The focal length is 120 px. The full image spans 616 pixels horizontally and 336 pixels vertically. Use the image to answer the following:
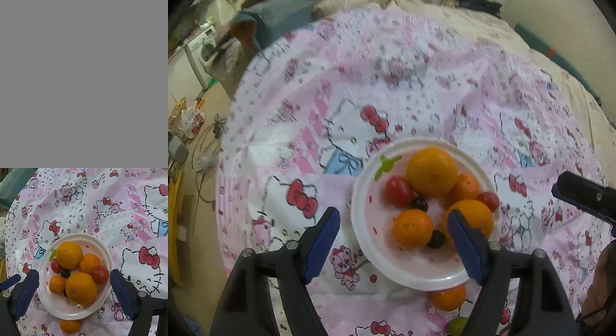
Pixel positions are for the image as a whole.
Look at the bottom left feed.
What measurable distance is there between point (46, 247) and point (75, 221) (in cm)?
11.8

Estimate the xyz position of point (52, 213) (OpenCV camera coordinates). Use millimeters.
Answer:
(-105, -128, 367)

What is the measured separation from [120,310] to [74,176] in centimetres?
40.6

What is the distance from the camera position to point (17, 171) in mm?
441

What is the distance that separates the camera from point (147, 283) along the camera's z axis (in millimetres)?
172

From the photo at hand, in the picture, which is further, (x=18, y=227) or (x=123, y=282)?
(x=18, y=227)

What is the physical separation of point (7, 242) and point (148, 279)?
0.494m

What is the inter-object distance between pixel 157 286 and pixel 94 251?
0.149m

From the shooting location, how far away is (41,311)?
10.70 inches

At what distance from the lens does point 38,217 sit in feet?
1.236

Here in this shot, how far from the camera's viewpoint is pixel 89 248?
0.866ft

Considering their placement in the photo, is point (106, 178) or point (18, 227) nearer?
point (106, 178)

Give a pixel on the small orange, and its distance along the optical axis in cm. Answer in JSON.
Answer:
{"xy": [57, 284], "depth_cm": 24.3}

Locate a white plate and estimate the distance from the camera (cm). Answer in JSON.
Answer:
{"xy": [103, 255], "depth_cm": 23.1}

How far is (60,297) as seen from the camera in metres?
0.262

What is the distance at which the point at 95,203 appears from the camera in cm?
27.0

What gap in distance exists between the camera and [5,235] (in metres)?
0.403

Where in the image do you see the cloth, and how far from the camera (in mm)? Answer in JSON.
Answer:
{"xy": [154, 190], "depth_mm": 206}

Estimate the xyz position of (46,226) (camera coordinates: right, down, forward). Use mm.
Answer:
(-123, -81, 359)
